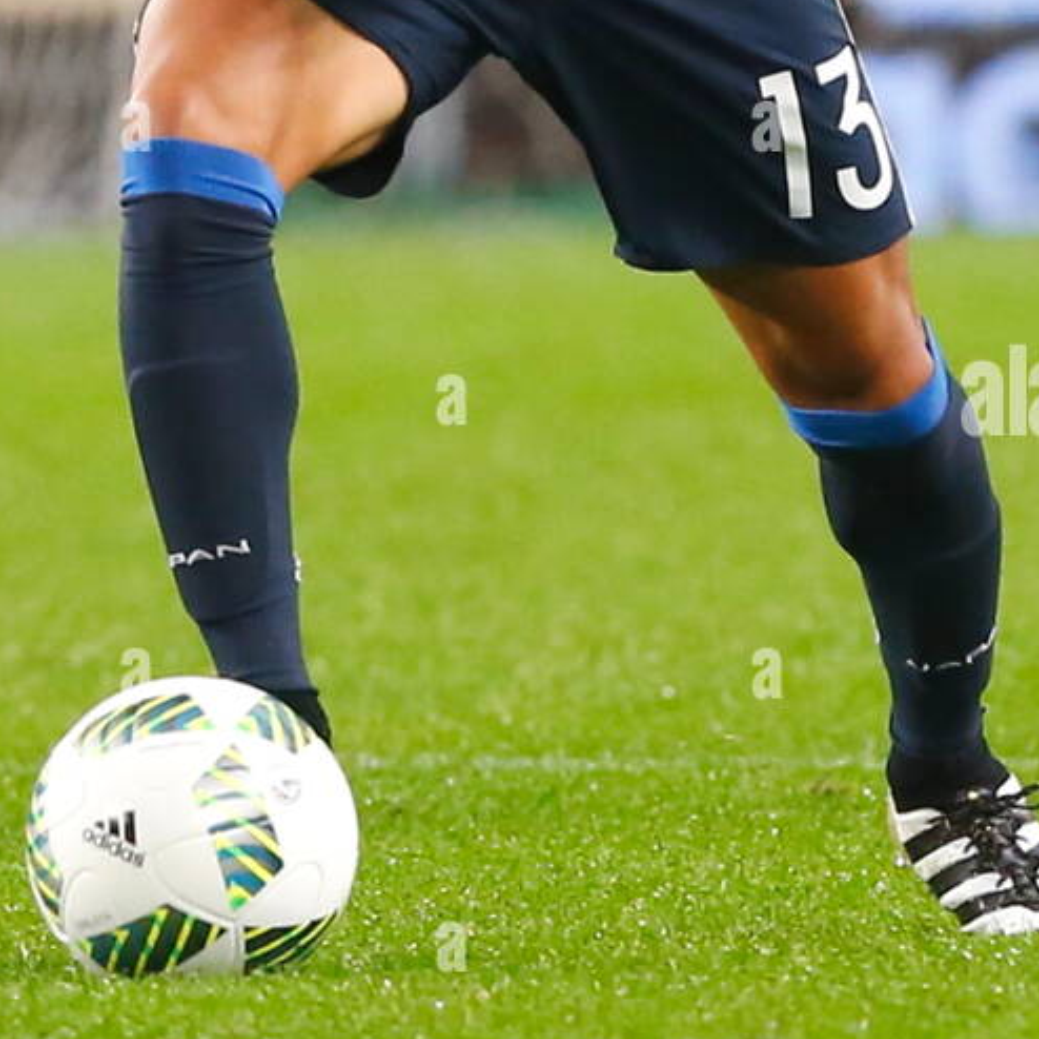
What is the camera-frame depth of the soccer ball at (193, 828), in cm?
372.1
